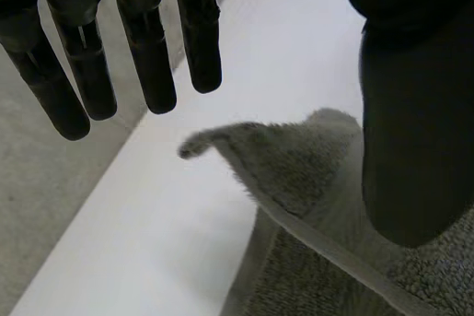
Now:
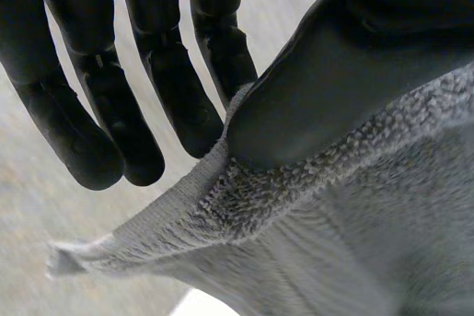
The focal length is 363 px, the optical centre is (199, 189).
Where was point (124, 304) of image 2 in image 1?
out of view
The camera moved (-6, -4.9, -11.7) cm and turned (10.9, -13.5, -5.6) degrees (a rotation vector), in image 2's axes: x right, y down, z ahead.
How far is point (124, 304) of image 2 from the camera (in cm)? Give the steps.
Match in image 1: out of view, so can't triangulate
Depth by eye ~ 69.5 cm
